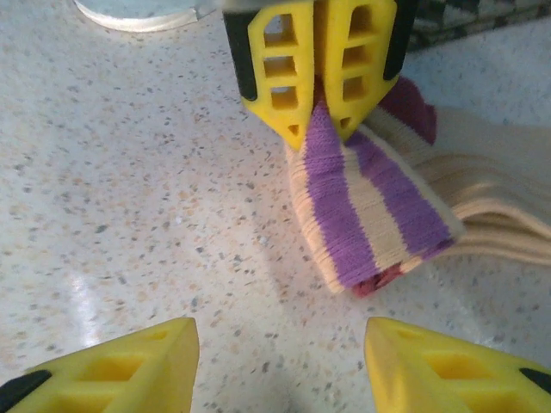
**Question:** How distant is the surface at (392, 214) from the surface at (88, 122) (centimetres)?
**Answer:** About 17.0 cm.

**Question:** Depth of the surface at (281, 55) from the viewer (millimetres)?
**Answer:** 104 mm from the camera.

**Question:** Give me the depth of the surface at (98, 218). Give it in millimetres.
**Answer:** 160 mm, roughly.

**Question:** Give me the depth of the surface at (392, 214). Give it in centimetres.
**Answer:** Around 11.6 cm.

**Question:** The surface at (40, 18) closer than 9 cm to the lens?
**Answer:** no

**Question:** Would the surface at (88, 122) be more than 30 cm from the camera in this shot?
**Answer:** no

